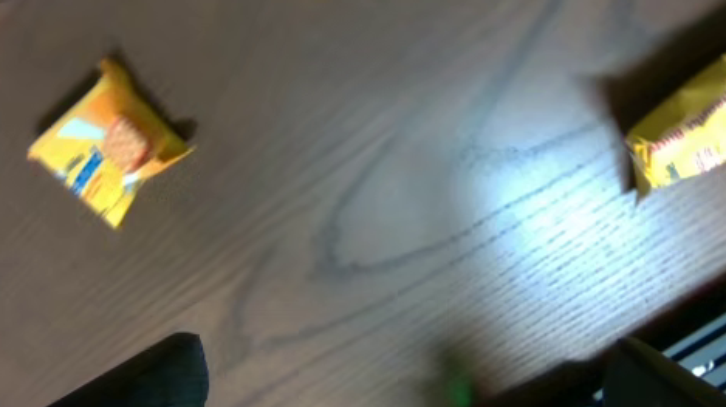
Are my finger tips less than 30 centimeters off from the yellow snack packet near (110, 144)? Reply YES or NO. YES
